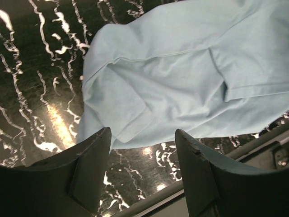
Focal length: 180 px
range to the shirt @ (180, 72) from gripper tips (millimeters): 199
